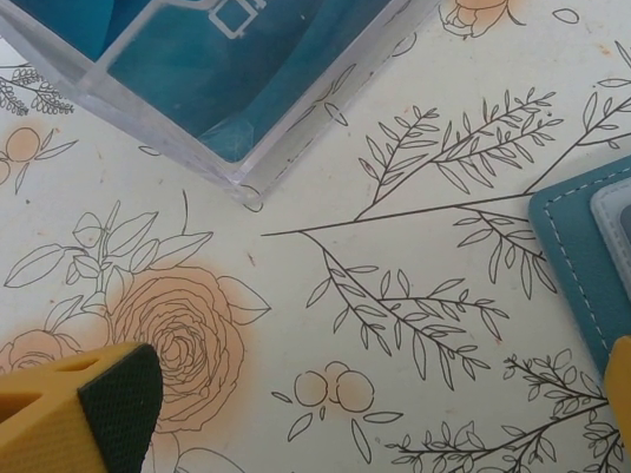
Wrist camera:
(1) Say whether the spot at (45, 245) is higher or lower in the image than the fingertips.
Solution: higher
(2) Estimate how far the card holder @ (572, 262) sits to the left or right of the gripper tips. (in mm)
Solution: right 41mm
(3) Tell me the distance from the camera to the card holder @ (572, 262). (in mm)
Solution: 100mm
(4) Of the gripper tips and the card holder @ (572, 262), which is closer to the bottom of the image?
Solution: the gripper tips
